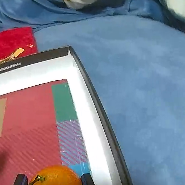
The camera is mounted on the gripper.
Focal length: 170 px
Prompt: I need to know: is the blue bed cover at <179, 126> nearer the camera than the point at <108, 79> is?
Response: yes

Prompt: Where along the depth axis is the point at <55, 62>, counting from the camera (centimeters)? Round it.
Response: 26 centimeters

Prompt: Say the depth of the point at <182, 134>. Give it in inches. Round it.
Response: 7 inches

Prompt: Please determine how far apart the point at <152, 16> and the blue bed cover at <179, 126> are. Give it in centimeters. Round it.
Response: 52 centimeters

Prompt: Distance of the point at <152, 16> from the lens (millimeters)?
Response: 572 millimeters

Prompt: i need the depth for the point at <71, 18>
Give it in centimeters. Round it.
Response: 59 centimeters

